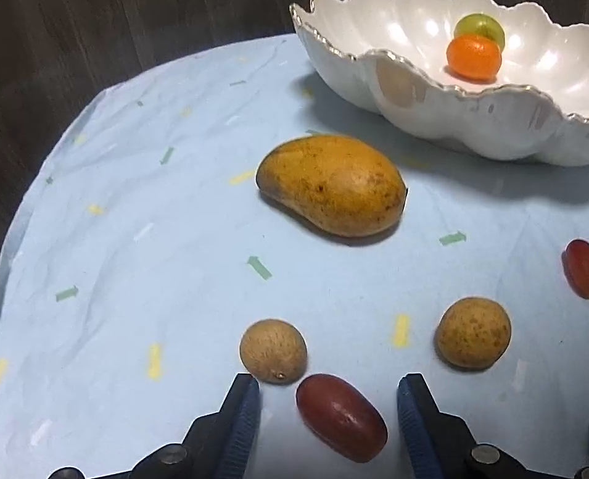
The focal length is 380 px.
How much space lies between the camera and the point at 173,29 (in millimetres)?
418

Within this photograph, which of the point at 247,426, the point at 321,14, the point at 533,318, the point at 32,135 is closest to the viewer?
the point at 247,426

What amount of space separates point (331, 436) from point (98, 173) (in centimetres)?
22.3

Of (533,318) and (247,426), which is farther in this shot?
(533,318)

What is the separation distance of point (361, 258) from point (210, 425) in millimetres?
98

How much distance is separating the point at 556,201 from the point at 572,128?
0.176 feet

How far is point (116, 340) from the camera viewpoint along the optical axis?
145mm

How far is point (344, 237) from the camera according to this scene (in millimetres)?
171

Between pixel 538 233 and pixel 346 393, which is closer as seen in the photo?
pixel 346 393

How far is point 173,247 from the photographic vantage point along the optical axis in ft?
0.583

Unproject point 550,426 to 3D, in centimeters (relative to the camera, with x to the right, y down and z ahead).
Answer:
(8.9, 6.3, 9.7)

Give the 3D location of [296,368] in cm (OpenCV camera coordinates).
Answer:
(0.0, 4.3, 12.1)

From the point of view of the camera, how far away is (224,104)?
11.07 inches

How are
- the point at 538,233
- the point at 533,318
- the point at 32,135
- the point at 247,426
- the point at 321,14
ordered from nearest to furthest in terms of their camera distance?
the point at 247,426 → the point at 533,318 → the point at 538,233 → the point at 321,14 → the point at 32,135

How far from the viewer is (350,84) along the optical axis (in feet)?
0.638

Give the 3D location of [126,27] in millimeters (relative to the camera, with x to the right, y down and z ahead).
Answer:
(-208, -263, 377)

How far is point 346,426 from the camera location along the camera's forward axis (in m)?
0.101

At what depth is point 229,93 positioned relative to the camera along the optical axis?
11.57 inches

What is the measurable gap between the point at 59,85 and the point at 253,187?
347mm

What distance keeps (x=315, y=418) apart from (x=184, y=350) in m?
0.061

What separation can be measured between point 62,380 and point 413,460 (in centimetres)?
14.1

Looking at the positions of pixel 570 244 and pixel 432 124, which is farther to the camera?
pixel 432 124

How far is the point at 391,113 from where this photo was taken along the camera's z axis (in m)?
0.182
